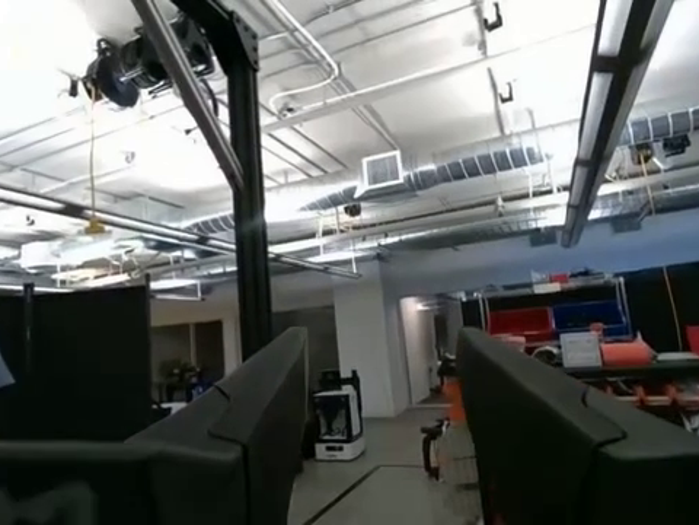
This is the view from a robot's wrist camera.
**I wonder if the spot at (216, 369) is further away from the camera than the spot at (590, 363). Answer yes or no.**
Yes

**Need the closer of the spot at (32, 334) and the spot at (409, 45) to the camera.**
That's the spot at (32, 334).

**How far is the spot at (618, 390) from where the picture was taken, in feet?**
Maybe 6.1 ft.

**Work out how far the spot at (409, 45) is from the spot at (618, 390). Report lengths in feet.**
Around 7.0 ft, point to point.

**Estimate the distance from the camera to the spot at (613, 430). Report lengths in feet.**
The depth is 0.2 ft.

**Estimate the true distance between the spot at (613, 430) and the spot at (32, 334). Report lengths in feet.**
Estimated: 7.8 ft.

**Can you tell how far the spot at (456, 41) is from the camera, in feet?**
The depth is 9.2 ft.

